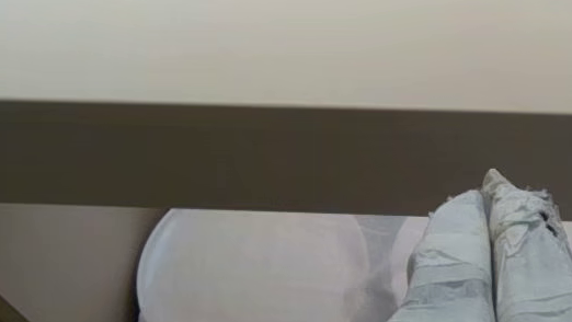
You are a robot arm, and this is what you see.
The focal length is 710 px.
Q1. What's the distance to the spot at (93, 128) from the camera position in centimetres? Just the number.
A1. 35.5

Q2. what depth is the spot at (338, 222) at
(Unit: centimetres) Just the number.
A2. 77.6

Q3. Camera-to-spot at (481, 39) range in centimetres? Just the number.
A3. 32.6

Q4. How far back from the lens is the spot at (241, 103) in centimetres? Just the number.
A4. 32.3

